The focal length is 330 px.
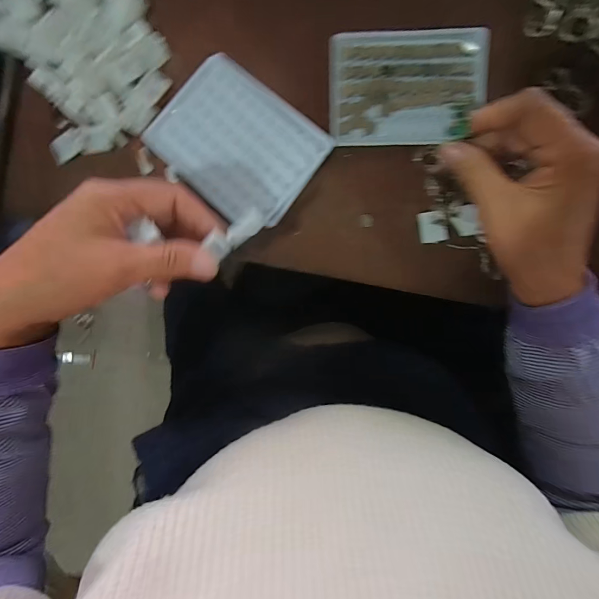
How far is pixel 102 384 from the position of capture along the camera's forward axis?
1.12 m

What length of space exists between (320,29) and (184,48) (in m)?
0.14

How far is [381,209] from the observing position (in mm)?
305

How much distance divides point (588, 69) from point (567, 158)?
178mm

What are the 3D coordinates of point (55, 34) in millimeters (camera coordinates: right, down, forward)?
(-214, -232, 293)

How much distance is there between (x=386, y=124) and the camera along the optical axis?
0.986ft

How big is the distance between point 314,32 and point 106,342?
3.599 ft

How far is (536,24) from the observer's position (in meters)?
0.29

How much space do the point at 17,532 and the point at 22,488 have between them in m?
0.04

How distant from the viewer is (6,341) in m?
0.19

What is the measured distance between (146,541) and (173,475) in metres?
0.05

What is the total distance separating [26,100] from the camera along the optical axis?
32.3 cm

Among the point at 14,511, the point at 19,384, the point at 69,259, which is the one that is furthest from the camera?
the point at 14,511

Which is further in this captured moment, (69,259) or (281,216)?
(281,216)

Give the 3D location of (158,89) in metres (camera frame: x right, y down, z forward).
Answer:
(-0.129, -0.192, 0.306)

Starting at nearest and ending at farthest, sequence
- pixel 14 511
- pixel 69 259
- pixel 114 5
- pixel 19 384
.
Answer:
pixel 69 259 → pixel 19 384 → pixel 14 511 → pixel 114 5

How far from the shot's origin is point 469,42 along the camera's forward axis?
0.29 m

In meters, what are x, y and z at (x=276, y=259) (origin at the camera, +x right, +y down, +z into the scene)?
(-0.021, -0.038, 0.317)

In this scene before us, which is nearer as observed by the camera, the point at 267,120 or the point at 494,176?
the point at 494,176

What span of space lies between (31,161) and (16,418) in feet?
0.87

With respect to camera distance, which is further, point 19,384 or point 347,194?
point 347,194

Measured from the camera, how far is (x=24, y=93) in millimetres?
320

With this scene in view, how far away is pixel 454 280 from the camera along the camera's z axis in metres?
0.30
